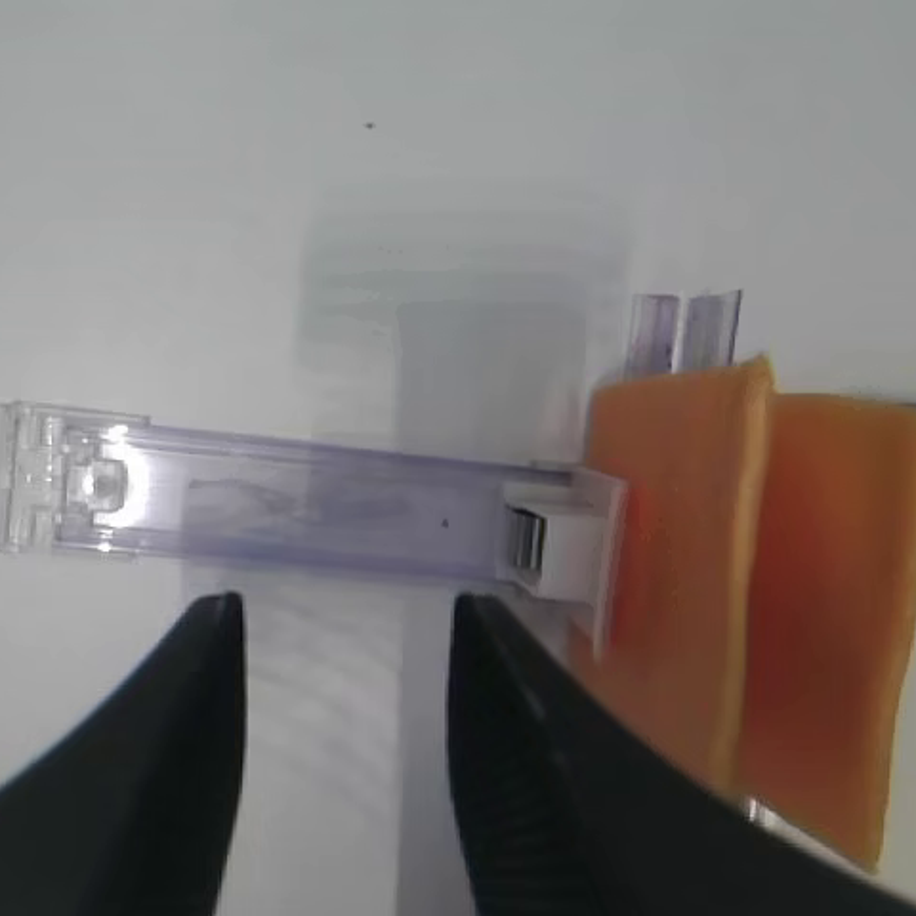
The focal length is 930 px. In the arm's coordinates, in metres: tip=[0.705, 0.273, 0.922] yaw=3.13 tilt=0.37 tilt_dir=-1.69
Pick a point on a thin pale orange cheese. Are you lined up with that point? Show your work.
Thin pale orange cheese: pixel (852, 481)
Spot straight below the gripper: (321, 516)
Offset right in the image ≈ 0.098 m
Offset up in the image ≈ 0.015 m
Image right, in the arm's axes = (cos(yaw), sin(yaw)) = (cos(3.13), sin(3.13)) = (-1.000, 0.012)
Image up, in the arm's axes = (-sin(yaw), cos(yaw)) = (-0.012, -1.000)
Move = offset right × image right + offset up × image up = 0.098 × (-1.000, 0.012) + 0.015 × (-0.012, -1.000) = (-0.098, -0.014) m
New position = tip + move = (0.705, 0.273) + (-0.098, -0.014) = (0.607, 0.259) m
Length of the move = √((-0.098)² + (-0.014)²) = 0.099 m
Lined up (within 0.02 m)? 0.099 ≥ 0.02, so no
